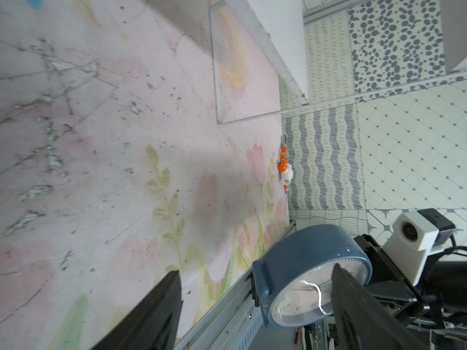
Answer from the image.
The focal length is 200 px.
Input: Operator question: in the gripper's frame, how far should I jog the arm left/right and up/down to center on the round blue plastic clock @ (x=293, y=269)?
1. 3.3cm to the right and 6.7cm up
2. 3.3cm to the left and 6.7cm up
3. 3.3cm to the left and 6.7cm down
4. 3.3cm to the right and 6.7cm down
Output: 4
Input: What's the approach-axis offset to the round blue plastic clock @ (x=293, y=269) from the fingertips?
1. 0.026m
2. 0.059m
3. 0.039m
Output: 2
